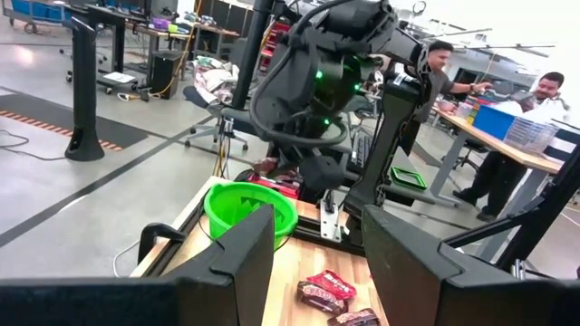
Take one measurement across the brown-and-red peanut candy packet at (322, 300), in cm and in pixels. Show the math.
True size: about 9.4 cm
Endpoints: (298, 288), (345, 312)
Size in pixels = sqrt((345 - 298)^2 + (312 - 288)^2) = 53 px
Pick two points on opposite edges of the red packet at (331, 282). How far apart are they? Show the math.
True size: about 8.0 cm
Endpoints: (317, 274), (353, 296)
Size in pixels = sqrt((353 - 317)^2 + (296 - 274)^2) = 42 px
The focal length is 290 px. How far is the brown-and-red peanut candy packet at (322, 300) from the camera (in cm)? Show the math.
Distance from the camera = focal length * true size / size in pixels = 290 * 9.4 / 53 = 51.4 cm
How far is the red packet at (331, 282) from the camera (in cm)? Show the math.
Distance from the camera = focal length * true size / size in pixels = 290 * 8.0 / 42 = 55.2 cm
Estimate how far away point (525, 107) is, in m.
2.349
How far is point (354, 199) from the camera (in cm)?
66.2
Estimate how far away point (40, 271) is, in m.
1.339
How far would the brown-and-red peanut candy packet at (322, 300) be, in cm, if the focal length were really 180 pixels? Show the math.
Distance from the camera = focal length * true size / size in pixels = 180 * 9.4 / 53 = 31.9 cm
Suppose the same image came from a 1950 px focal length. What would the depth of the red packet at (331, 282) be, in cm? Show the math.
Distance from the camera = focal length * true size / size in pixels = 1950 * 8.0 / 42 = 371.4 cm
